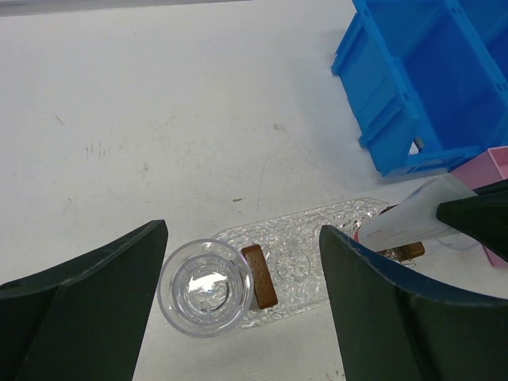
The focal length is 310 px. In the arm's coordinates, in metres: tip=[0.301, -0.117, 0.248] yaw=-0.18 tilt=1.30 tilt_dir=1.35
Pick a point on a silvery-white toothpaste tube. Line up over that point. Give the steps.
Silvery-white toothpaste tube: pixel (406, 222)
Spot straight below the gripper: (221, 277)
Offset right in the image ~ 0.145 m
Offset up in the image ~ 0.039 m
Image right, in the arm's axes = (cos(yaw), sin(yaw)) = (cos(-0.18), sin(-0.18)) = (0.984, -0.179)
Image up, in the arm's axes = (-sin(yaw), cos(yaw)) = (0.179, 0.984)
Move = offset right * image right + offset up * image up = 0.145 * (0.984, -0.179) + 0.039 * (0.179, 0.984) = (0.150, 0.012) m
New position = tip + move = (0.301, -0.117) + (0.150, 0.012) = (0.451, -0.105) m
Length of the move = sqrt(0.150**2 + 0.012**2) = 0.150 m
Lined up already (within 0.02 m)? 0.150 >= 0.02, so no
